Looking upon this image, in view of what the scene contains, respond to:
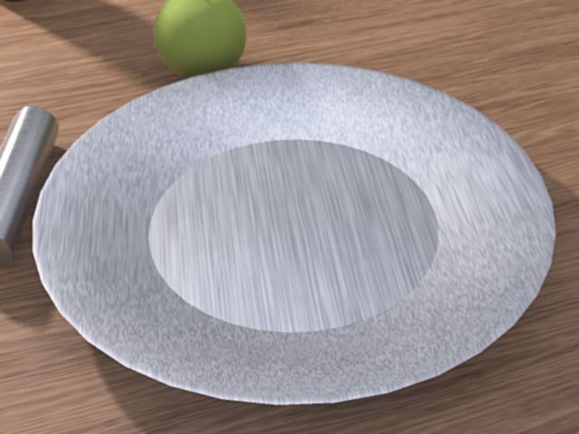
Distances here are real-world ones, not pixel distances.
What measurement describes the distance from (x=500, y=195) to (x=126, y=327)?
209 mm

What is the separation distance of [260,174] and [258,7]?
8.08 inches

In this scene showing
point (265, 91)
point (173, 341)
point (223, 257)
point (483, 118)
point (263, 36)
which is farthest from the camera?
point (263, 36)

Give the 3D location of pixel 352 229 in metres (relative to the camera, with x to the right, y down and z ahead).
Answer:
(0.033, 0.006, 0.484)

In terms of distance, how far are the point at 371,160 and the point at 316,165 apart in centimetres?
3.2

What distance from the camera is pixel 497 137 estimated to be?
51.5 centimetres

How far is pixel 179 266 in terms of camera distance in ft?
1.525

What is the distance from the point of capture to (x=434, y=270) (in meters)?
0.458

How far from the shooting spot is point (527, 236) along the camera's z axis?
0.456m

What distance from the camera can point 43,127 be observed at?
527mm

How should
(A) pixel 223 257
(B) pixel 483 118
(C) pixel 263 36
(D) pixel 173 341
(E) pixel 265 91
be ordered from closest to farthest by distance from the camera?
(D) pixel 173 341 → (A) pixel 223 257 → (B) pixel 483 118 → (E) pixel 265 91 → (C) pixel 263 36

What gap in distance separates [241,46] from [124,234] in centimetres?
17.0

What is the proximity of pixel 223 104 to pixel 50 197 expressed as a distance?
0.422ft

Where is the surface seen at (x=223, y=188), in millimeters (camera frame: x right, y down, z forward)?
(-37, -16, 512)

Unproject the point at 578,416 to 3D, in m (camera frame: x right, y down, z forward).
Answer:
(0.125, 0.087, 0.396)

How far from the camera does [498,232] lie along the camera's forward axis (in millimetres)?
466

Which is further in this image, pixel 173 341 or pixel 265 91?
pixel 265 91

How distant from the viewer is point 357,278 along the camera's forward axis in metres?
0.457

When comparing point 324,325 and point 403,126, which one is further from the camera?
point 403,126

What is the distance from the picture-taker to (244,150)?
1.766 feet

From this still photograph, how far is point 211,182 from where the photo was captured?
51.6 centimetres

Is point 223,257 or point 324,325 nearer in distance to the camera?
point 324,325

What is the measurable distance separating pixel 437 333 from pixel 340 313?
0.163 feet
